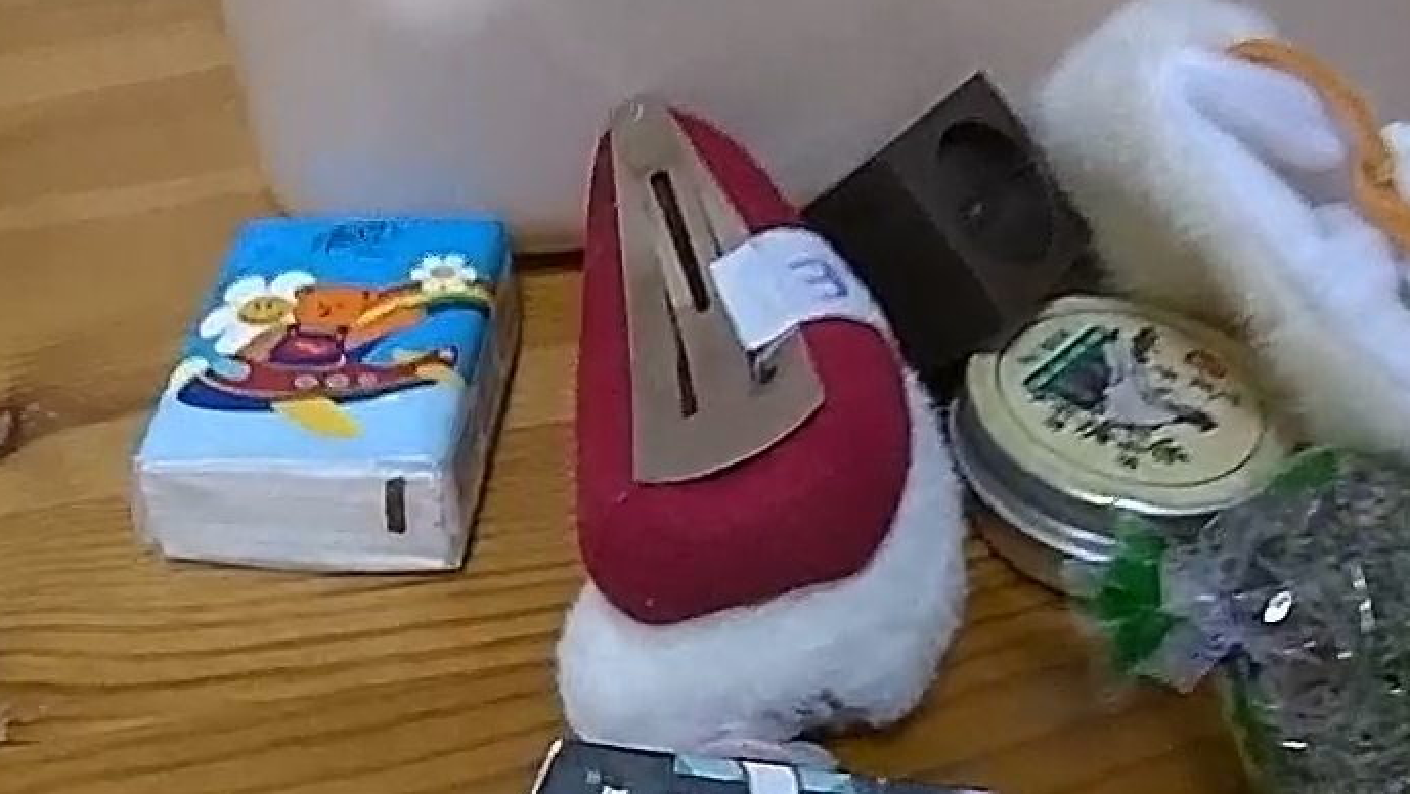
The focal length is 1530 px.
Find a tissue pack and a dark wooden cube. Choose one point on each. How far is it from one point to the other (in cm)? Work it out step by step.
Tissue pack: at (330, 414), depth ~ 21.6 cm
Dark wooden cube: at (954, 203), depth ~ 21.9 cm
Gap in the image plane ~ 9.7 cm
Depth gap = 21.9 - 21.6 = 0.3 cm
Straight-line distance = sqrt(gap in the image plane**2 + depth gap**2) = sqrt(9.7**2 + 0.3**2) = 9.7 cm
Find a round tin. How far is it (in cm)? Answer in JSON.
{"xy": [1124, 436], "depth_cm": 20.9}
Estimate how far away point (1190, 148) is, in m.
0.196
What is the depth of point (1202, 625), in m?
0.158
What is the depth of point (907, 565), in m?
0.180
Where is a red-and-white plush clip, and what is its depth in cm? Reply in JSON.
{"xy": [743, 447], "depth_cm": 17.2}
